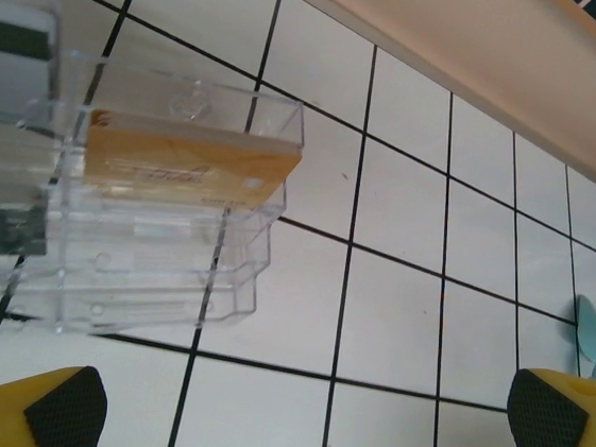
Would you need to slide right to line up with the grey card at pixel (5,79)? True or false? false
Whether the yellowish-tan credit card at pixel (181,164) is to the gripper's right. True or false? false
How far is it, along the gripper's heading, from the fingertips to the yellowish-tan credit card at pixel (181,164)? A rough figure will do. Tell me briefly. Approximately 11 cm.
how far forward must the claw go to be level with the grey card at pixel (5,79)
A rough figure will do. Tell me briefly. About 9 cm.
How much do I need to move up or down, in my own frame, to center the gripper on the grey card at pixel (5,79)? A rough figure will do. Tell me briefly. Approximately 6 cm up.
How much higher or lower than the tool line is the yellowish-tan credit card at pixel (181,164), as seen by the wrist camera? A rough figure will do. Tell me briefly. Estimate: 2 cm up.
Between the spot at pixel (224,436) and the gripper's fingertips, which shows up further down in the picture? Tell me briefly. The spot at pixel (224,436) is further down in the picture.
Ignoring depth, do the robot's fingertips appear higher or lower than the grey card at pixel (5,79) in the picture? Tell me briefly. The robot's fingertips are lower in the picture.
